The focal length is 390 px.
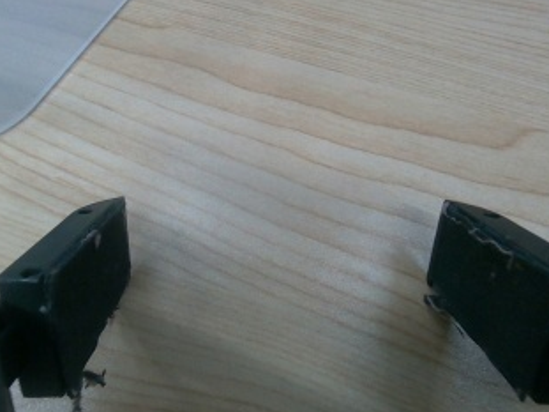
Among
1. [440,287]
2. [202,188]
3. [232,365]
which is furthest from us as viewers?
[202,188]

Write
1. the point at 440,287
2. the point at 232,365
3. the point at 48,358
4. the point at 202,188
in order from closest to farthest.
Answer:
the point at 48,358
the point at 440,287
the point at 232,365
the point at 202,188

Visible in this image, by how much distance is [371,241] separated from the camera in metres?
0.14

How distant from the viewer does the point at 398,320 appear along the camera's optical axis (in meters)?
0.13

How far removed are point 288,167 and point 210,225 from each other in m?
0.04

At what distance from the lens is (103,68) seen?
0.16 meters

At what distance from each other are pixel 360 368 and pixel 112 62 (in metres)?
0.15

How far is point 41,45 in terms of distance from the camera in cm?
16.1

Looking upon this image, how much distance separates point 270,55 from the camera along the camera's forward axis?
164 mm

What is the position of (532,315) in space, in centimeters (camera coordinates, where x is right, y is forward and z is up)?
(4.5, 7.2, -1.9)

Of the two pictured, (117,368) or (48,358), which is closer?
(48,358)

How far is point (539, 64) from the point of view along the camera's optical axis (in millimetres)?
170

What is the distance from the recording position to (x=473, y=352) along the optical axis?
0.406 ft

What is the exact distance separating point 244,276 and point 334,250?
0.03 metres

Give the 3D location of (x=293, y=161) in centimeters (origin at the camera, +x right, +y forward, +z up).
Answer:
(0.7, 14.5, 1.7)

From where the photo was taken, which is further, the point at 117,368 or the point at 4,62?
the point at 4,62

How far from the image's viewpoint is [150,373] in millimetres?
116

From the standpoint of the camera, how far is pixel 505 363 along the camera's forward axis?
78 mm

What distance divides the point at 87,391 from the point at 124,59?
130 mm

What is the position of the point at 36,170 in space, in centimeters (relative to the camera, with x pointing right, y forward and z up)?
(-9.1, 13.9, 1.4)

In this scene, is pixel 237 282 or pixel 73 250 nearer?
pixel 73 250

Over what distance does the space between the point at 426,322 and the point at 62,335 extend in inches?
4.17

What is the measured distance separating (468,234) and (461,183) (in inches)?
2.56
